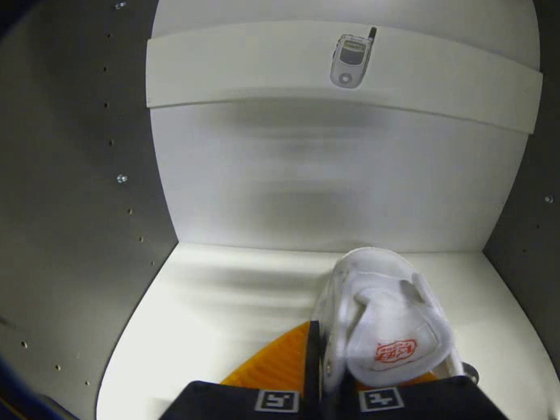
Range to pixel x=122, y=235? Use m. Maybe 0.191 m.
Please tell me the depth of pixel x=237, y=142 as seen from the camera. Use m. Roughly 0.209 m.
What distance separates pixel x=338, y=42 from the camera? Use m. Depth: 0.151 m.
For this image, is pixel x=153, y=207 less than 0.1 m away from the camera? no
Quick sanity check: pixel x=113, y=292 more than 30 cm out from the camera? no
